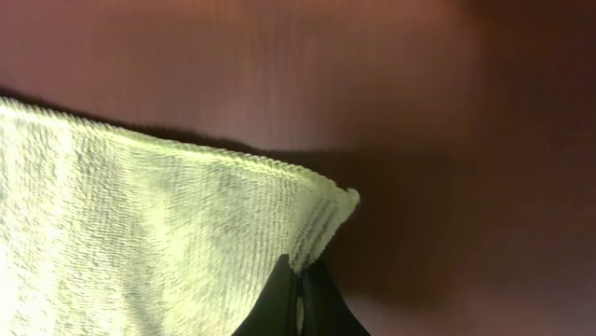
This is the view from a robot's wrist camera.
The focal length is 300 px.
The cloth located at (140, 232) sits 10.8 centimeters from the camera.
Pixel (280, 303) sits 6.4 centimeters from the camera.
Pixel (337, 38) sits 9.7 centimeters from the camera.
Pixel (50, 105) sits 11.5 centimeters from the camera.
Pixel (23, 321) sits 12.0 centimeters from the camera.
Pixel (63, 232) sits 11.2 centimeters from the camera.
